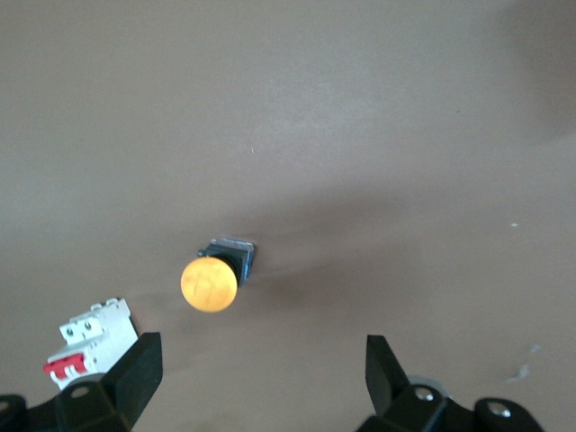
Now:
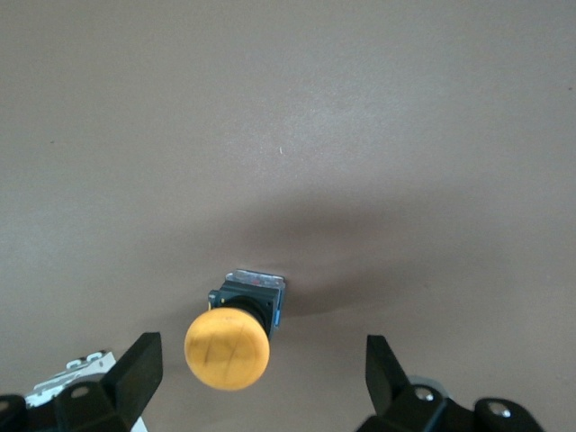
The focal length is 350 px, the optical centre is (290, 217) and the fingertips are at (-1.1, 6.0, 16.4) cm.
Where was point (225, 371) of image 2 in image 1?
[207, 298]
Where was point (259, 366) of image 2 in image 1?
[230, 295]
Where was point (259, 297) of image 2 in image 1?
[234, 254]
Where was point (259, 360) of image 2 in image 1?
[230, 291]
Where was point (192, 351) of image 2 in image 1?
[185, 285]
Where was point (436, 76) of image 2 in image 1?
[364, 99]
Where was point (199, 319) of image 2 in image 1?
[190, 263]
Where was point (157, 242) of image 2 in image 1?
[160, 216]
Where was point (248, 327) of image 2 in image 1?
[223, 269]
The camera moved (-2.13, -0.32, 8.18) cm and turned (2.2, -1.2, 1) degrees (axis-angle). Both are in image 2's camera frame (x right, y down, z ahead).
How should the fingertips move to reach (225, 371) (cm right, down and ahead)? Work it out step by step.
Same point in image 1: (207, 298)
Lens distortion: small
Corrected for the turn = (207, 298) rotated by (-2.2, 1.2, -1) degrees = (215, 313)
Parallax in y = 313 − 371 = -58 px
Pixels from centre = 313 − 217 = 96 px
Depth = (focal length × move down − pixels from centre × move ahead) ÷ parallax = (350 × (-0.32) − 96 × 8.18) ÷ (-58) = (-112 − 785.28) ÷ (-58) = -897.28 ÷ (-58) = 15.5 cm
Right of the camera = (x − centre x) × depth ÷ focal length = (225 − 290) × 15.5 ÷ 350 = -2.9 cm
Down from the camera = (y − centre y) × depth ÷ focal length = (371 − 217) × 15.5 ÷ 350 = 6.8 cm
From the fingertips = (right, down, depth) − fingertips = (-2.9, 6.8, 15.5) − (-1.1, 6.0, 16.4) = (-1.8, 0.8, -0.9) cm
Between the fingers? yes
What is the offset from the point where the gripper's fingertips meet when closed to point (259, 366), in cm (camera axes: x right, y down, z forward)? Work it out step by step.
Same point in image 1: (230, 295)
Lens distortion: small
Corrected for the turn = (230, 295) rotated by (-2.2, 1.2, -1) degrees = (238, 310)
Parallax in y = 310 − 366 = -56 px
Pixels from centre = 310 − 217 = 93 px
Depth = (focal length × move down − pixels from centre × move ahead) ÷ parallax = (350 × (-0.32) − 93 × 8.18) ÷ (-56) = (-112 − 760.74) ÷ (-56) = -872.74 ÷ (-56) = 15.6 cm
Right of the camera = (x − centre x) × depth ÷ focal length = (259 − 290) × 15.6 ÷ 350 = -1.4 cm
Down from the camera = (y − centre y) × depth ÷ focal length = (366 − 217) × 15.6 ÷ 350 = 6.6 cm
From the fingertips = (right, down, depth) − fingertips = (-1.4, 6.6, 15.6) − (-1.1, 6.0, 16.4) = (-0.3, 0.6, -0.8) cm
Between the fingers? yes
